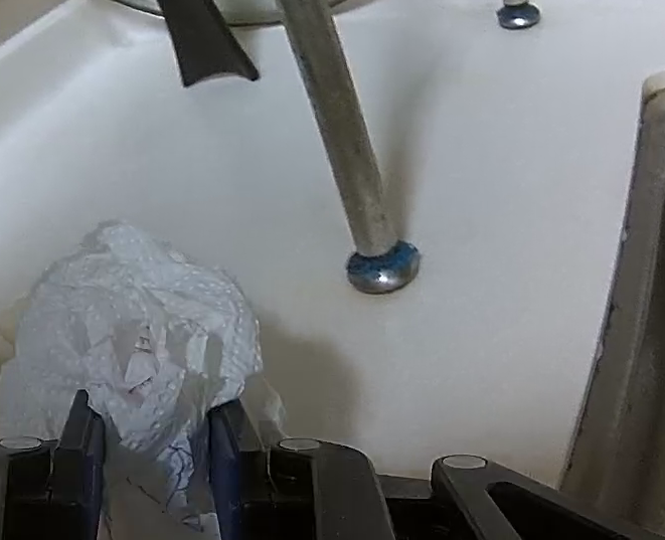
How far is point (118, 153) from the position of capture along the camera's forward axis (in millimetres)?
458

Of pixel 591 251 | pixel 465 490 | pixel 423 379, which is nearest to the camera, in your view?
pixel 465 490

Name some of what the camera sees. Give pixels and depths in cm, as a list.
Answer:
- metal rack leg (369, 228): 28.6 cm
- crumpled white paper wad (134, 330): 13.2 cm

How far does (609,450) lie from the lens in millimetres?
235

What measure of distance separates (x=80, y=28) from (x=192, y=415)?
21.61 inches

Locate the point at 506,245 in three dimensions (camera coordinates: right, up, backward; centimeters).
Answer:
(7.1, 0.9, -30.0)

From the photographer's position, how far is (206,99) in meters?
0.488

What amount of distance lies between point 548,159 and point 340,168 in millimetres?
121

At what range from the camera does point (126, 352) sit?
129 mm

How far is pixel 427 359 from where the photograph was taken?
0.866 ft

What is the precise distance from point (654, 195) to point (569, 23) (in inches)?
6.29

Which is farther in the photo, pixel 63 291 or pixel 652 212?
pixel 652 212

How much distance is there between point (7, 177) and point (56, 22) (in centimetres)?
17.2

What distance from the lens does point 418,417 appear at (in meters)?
0.244

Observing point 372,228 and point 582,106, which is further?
point 582,106

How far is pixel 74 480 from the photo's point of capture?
3.51 inches

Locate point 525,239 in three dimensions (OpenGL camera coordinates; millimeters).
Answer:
(79, 11, -300)

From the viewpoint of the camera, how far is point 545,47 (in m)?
0.422
